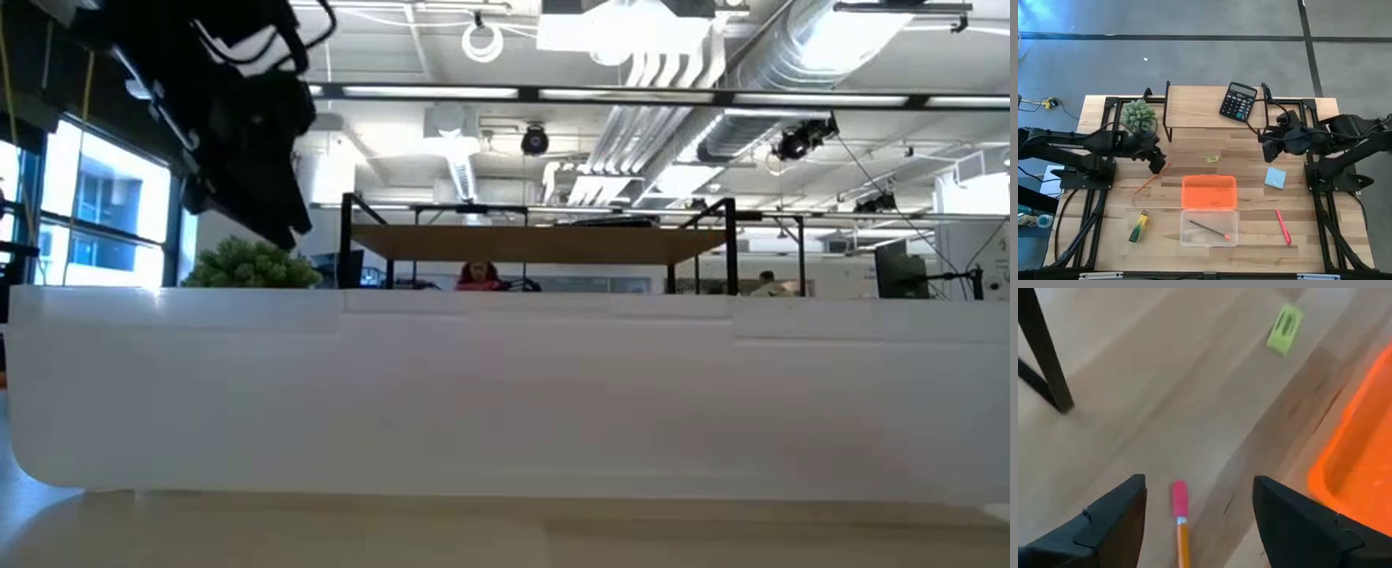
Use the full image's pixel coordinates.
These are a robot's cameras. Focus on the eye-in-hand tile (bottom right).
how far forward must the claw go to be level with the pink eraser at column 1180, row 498 0.088 metres forward.
